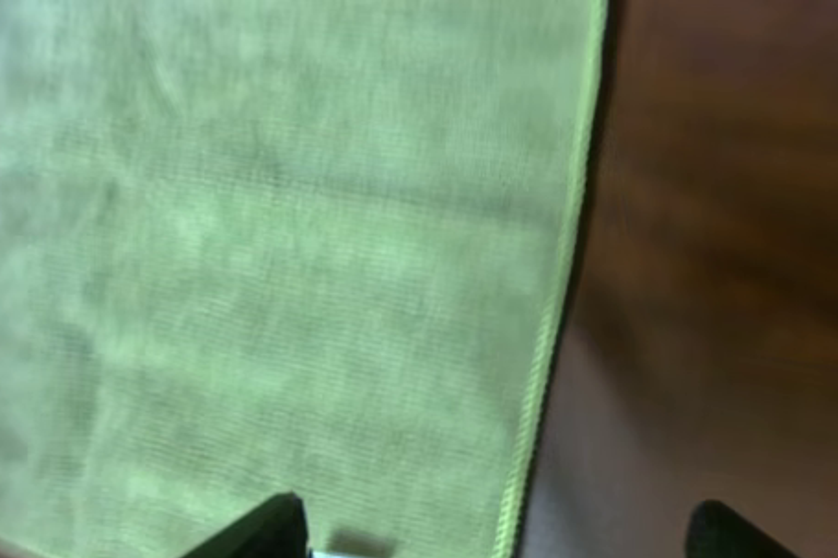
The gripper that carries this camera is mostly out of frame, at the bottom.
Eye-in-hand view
the green cloth located at (247, 190) relative to the jaws, all three axes please
Report lengths in inches.
3.1 inches to the left; 1.3 inches up; 4.6 inches forward
